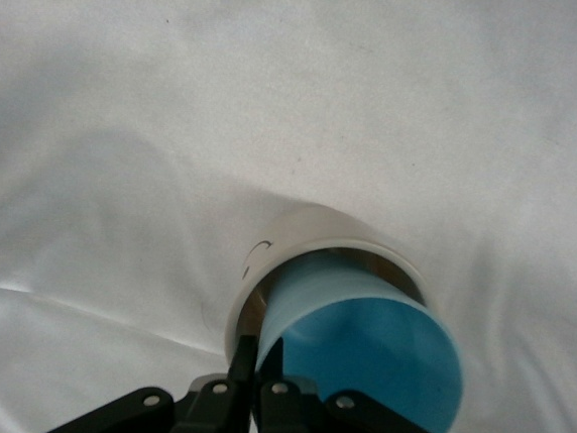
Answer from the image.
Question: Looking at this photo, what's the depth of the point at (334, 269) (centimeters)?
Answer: 19.8 cm

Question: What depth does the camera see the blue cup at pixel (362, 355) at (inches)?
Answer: 8.2 in

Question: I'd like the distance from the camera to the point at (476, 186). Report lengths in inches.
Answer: 9.7 in

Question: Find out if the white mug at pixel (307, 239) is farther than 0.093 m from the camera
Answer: Yes

